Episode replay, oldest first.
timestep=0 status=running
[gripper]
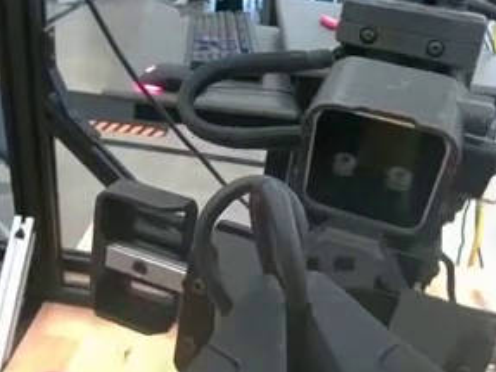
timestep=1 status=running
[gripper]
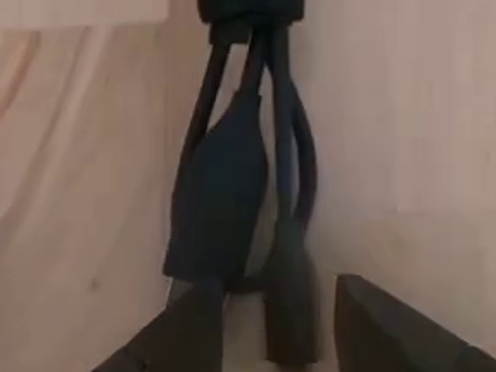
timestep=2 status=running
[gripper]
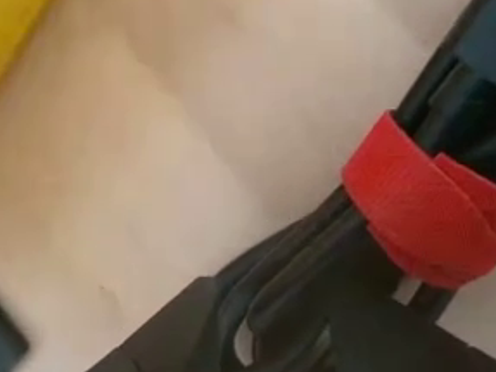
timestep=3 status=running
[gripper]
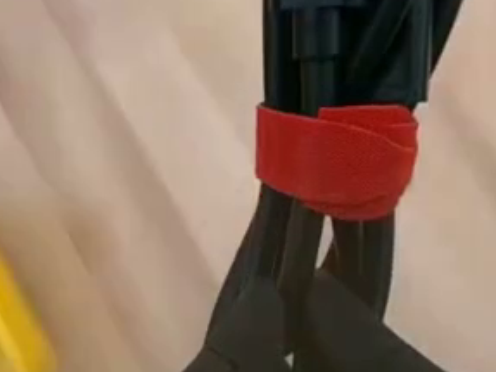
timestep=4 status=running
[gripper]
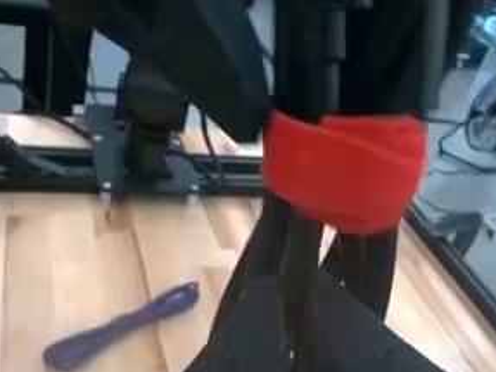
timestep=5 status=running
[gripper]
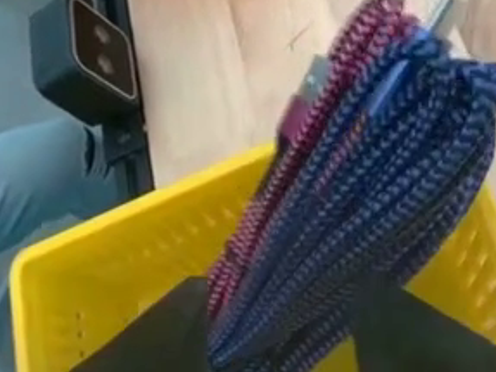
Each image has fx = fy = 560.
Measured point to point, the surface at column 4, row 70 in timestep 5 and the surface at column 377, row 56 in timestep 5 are 69.3 inches apart.
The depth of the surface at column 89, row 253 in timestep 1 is 4.9 inches.
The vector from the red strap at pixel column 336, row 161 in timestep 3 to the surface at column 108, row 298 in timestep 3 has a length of 7.2 inches.
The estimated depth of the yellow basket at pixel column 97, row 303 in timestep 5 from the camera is 8.5 inches.
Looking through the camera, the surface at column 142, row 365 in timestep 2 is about 2.6 inches away.
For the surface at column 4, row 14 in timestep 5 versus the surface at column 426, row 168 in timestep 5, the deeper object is the surface at column 4, row 14 in timestep 5.
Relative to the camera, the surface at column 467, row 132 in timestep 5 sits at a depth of 4.7 inches.
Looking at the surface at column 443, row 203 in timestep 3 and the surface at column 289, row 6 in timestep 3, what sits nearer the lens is the surface at column 289, row 6 in timestep 3.
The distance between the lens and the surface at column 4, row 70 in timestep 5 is 66.0 inches.
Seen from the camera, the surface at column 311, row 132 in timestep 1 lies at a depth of 4.8 inches.
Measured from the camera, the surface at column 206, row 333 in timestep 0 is 7.4 inches away.
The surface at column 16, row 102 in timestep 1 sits 5.2 inches from the camera.
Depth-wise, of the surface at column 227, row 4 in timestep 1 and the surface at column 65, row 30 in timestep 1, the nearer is the surface at column 227, row 4 in timestep 1.
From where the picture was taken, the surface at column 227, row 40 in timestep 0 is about 48.7 inches away.
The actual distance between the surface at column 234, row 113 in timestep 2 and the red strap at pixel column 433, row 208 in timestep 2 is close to 2.1 inches.
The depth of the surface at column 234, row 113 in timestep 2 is 4.8 inches.
